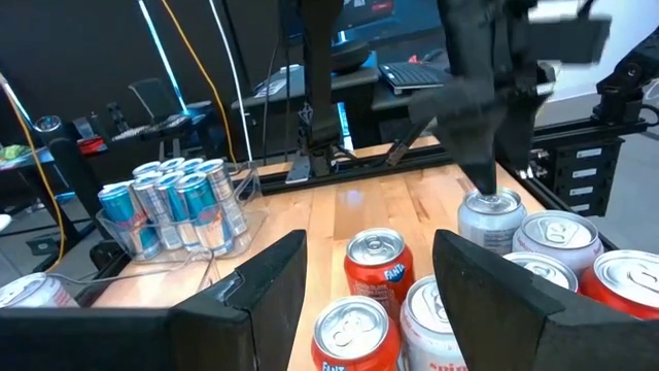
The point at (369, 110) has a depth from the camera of 40.9 inches.
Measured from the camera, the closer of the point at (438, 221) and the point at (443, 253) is the point at (443, 253).
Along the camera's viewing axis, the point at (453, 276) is 3.5 inches out.
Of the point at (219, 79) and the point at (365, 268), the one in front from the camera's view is the point at (365, 268).
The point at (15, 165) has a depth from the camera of 84.0 inches.
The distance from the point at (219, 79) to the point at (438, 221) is 113.5 inches.
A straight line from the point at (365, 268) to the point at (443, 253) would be 8.1 inches long.
